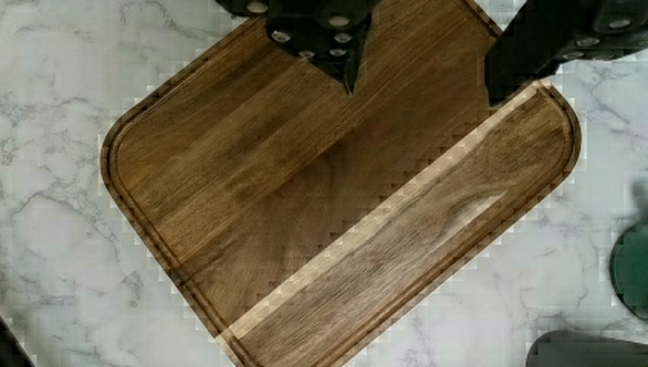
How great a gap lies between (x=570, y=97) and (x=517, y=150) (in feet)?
0.25

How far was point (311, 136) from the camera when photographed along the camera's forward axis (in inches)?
17.61

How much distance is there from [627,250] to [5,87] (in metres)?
0.62

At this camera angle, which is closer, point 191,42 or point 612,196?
point 612,196

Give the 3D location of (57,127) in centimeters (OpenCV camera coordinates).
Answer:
(-27.1, -5.0, 46.9)

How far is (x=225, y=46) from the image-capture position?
46.7cm

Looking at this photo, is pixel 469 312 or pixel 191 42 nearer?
pixel 469 312

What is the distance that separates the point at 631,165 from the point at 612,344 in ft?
0.58

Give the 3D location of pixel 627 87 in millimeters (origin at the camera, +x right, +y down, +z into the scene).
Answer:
(284, -87, 453)

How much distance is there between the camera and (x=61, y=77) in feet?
1.56

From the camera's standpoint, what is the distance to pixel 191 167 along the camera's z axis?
1.468 ft

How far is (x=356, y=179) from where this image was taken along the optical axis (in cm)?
44.0

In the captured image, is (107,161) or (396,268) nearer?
(396,268)

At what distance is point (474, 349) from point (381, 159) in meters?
0.19

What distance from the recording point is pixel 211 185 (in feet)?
1.46

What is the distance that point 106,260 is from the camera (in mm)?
450

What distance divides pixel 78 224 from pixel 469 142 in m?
0.38

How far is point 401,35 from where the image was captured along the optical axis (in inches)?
18.09

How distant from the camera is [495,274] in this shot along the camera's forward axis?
1.427 feet

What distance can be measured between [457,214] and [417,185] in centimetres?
4.5

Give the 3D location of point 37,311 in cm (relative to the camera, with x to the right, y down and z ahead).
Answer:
(-27.7, 12.5, 44.6)
